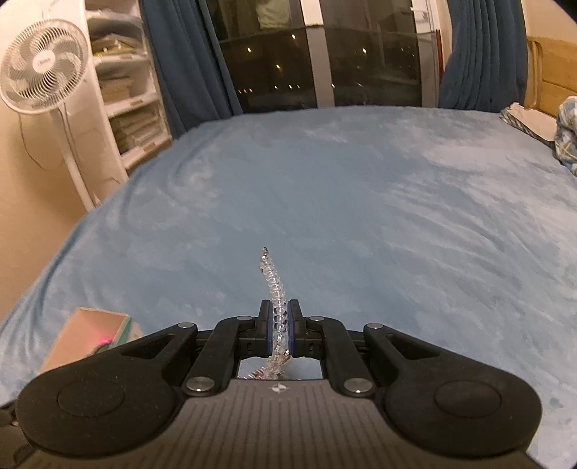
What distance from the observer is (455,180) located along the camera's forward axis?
474 millimetres

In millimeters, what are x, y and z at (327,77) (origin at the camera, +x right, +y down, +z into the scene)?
(243, -860, 1203)

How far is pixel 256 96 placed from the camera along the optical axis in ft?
4.177

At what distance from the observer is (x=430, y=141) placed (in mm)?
709

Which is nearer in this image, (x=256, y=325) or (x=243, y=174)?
(x=256, y=325)

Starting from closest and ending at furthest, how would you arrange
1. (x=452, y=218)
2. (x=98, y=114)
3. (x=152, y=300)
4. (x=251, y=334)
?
(x=251, y=334)
(x=152, y=300)
(x=452, y=218)
(x=98, y=114)

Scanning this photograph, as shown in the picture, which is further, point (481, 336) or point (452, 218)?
point (452, 218)

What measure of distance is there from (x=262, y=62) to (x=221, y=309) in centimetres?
132.8

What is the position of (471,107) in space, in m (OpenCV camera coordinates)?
(1.023, -0.726, 1.034)

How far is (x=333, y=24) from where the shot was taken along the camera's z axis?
1.022 metres

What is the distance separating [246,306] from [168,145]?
4.099ft

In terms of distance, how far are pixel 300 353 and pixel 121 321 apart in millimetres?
210

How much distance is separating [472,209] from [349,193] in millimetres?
232

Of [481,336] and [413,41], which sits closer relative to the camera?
[481,336]

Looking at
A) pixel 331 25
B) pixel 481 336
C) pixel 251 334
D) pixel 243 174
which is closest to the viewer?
pixel 251 334

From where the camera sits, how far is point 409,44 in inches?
41.57

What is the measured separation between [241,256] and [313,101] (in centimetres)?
122.0

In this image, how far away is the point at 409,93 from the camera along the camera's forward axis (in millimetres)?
1251

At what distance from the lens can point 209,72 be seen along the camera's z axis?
109.3cm

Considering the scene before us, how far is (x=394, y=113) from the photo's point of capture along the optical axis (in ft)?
3.307

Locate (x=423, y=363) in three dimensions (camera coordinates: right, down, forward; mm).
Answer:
(39, 32, 60)

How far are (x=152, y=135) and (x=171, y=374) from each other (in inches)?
54.05

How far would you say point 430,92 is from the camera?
3.863ft
